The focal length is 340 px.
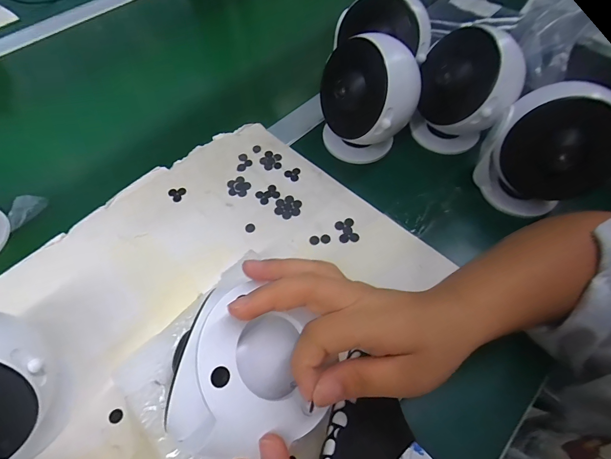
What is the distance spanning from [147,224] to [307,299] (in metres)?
0.25

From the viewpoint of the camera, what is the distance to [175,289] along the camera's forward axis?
0.33m

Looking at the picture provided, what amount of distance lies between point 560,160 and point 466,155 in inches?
3.92

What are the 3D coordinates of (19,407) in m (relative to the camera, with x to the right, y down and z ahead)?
(-0.182, 0.114, 0.220)

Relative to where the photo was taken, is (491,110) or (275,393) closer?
(275,393)

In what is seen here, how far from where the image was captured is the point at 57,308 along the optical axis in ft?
1.03

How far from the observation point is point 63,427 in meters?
0.27

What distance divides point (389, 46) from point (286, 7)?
0.87 m

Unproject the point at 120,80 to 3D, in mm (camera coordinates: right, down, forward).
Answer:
(-588, -474, 1095)

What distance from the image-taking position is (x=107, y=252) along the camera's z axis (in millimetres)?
347

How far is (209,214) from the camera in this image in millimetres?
378

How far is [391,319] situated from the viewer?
0.627 ft

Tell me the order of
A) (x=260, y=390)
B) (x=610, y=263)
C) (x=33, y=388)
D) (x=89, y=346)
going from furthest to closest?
(x=89, y=346) → (x=610, y=263) → (x=33, y=388) → (x=260, y=390)

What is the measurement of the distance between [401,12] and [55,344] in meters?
0.48

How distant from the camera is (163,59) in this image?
1.11 meters

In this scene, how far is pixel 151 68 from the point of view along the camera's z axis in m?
1.11

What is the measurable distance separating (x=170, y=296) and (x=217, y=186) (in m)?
0.14

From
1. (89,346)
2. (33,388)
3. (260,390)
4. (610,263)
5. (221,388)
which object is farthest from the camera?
(89,346)

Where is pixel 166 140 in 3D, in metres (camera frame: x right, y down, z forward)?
(-0.433, -0.276, 1.074)

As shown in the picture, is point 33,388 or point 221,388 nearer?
point 221,388

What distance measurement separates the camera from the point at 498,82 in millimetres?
337

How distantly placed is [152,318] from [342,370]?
20.6 centimetres

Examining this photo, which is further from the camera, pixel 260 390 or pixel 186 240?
pixel 186 240
